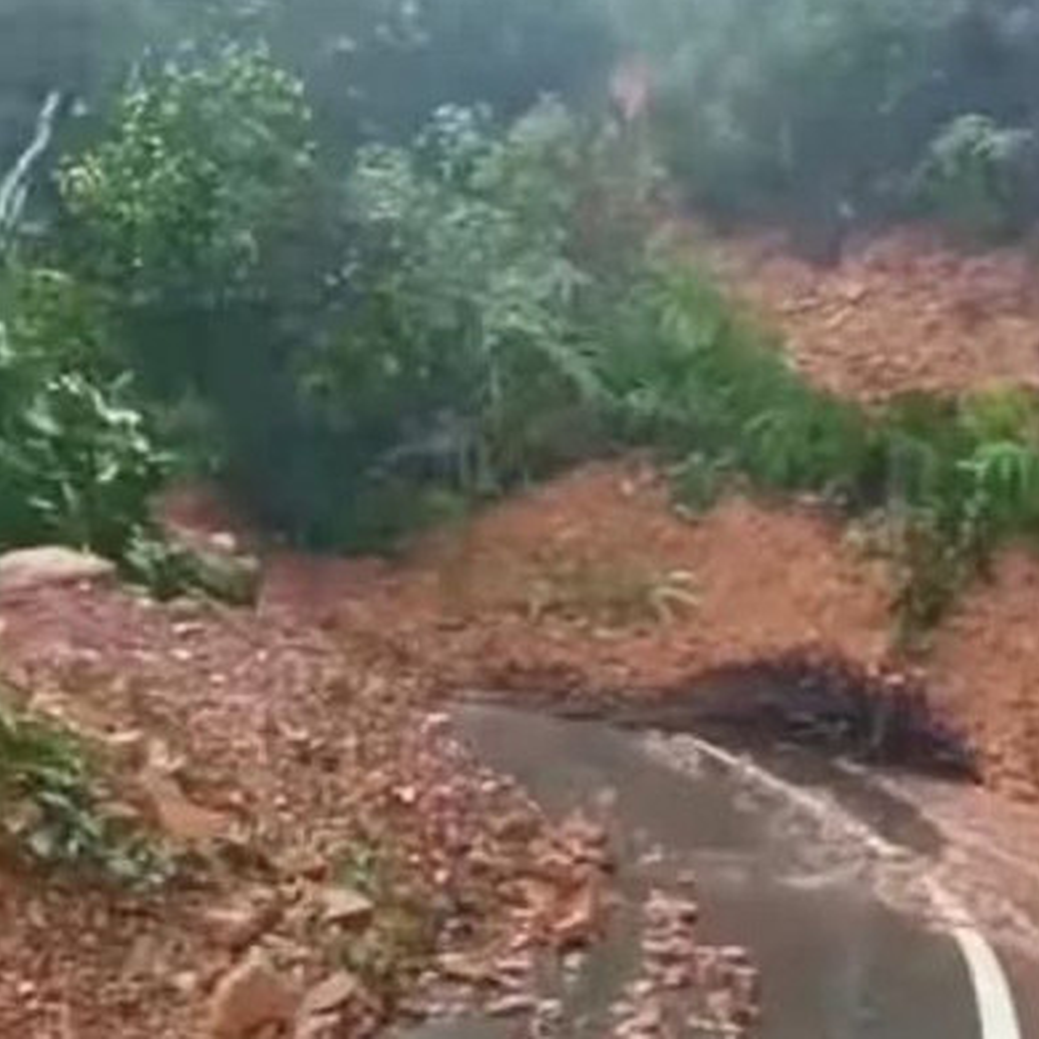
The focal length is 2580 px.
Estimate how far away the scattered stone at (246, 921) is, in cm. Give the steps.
Edges: (208, 932), (279, 902)
Actual span ≈ 21.8 cm
Apparent span = √((279 − 208)² + (932 − 902)²) = 77 px
Depth = focal length × actual span / apparent span = 2580 × 21.8 / 77 = 730.4 cm
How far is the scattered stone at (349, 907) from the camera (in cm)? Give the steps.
Edges: (318, 903), (373, 909)
Actual span ≈ 16.1 cm
Apparent span = √((373 − 318)² + (909 − 903)²) = 55 px
Depth = focal length × actual span / apparent span = 2580 × 16.1 / 55 = 755.2 cm
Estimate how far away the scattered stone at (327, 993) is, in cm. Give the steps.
Edges: (302, 1013), (355, 977)
Actual span ≈ 17.6 cm
Apparent span = √((355 − 302)² + (1013 − 977)²) = 64 px
Depth = focal length × actual span / apparent span = 2580 × 17.6 / 64 = 709.5 cm
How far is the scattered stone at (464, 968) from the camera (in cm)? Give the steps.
Edges: (436, 961), (490, 973)
Actual span ≈ 16.2 cm
Apparent span = √((490 − 436)² + (973 − 961)²) = 55 px
Depth = focal length × actual span / apparent span = 2580 × 16.2 / 55 = 759.9 cm
